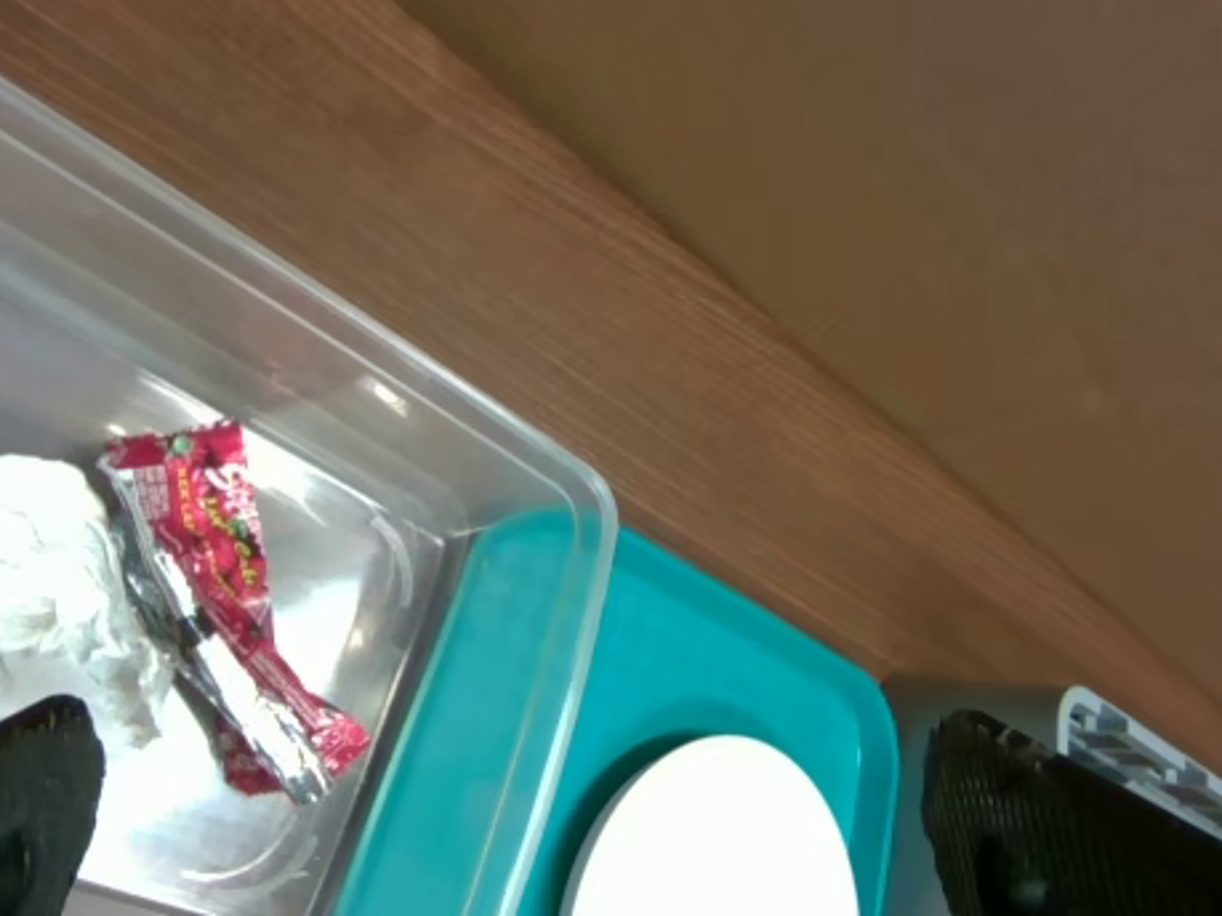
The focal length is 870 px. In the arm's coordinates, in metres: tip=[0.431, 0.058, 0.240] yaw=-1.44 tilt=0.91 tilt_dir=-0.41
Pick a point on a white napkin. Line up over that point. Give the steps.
White napkin: at (1, 533)
Spot straight below the gripper: (117, 703)
Error right in the picture ~ -0.040 m
Error up in the picture ~ 0.051 m
Picture right, in the arm's axes = (cos(yaw), sin(yaw)) = (cos(-1.44), sin(-1.44)) = (0.130, -0.991)
Picture up, in the arm's axes = (-sin(yaw), cos(yaw)) = (0.991, 0.130)
Move = error right * picture right + error up * picture up = -0.040 * (0.130, -0.991) + 0.051 * (0.991, 0.130) = (0.045, 0.046) m
New position = tip + move = (0.431, 0.058) + (0.045, 0.046) = (0.476, 0.104) m
Length of the move = sqrt(0.045**2 + 0.046**2) = 0.064 m
Lined up before the move (within 0.02 m)? 0.064 >= 0.02, so no
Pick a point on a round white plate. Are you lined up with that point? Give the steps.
Round white plate: at (712, 840)
Spot straight below the gripper: (117, 703)
Error right in the picture ~ 0.277 m
Error up in the picture ~ -0.063 m
Picture right, in the arm's axes = (cos(yaw), sin(yaw)) = (cos(-1.44), sin(-1.44)) = (0.130, -0.991)
Picture up, in the arm's axes = (-sin(yaw), cos(yaw)) = (0.991, 0.130)
Move = error right * picture right + error up * picture up = 0.277 * (0.130, -0.991) + (-0.063) * (0.991, 0.130) = (-0.026, -0.283) m
New position = tip + move = (0.431, 0.058) + (-0.026, -0.283) = (0.405, -0.225) m
Length of the move = sqrt((-0.026)**2 + (-0.283)**2) = 0.284 m
Lined up (within 0.02 m)? 0.284 >= 0.02, so no
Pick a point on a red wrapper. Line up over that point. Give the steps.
Red wrapper: at (185, 464)
Spot straight below the gripper: (117, 703)
Error right in the picture ~ 0.010 m
Error up in the picture ~ 0.078 m
Picture right, in the arm's axes = (cos(yaw), sin(yaw)) = (cos(-1.44), sin(-1.44)) = (0.130, -0.991)
Picture up, in the arm's axes = (-sin(yaw), cos(yaw)) = (0.991, 0.130)
Move = error right * picture right + error up * picture up = 0.010 * (0.130, -0.991) + 0.078 * (0.991, 0.130) = (0.079, 0.000) m
New position = tip + move = (0.431, 0.058) + (0.079, 0.000) = (0.510, 0.058) m
Length of the move = sqrt(0.079**2 + 0.000**2) = 0.079 m
Lined up before the move (within 0.02 m)? 0.079 >= 0.02, so no
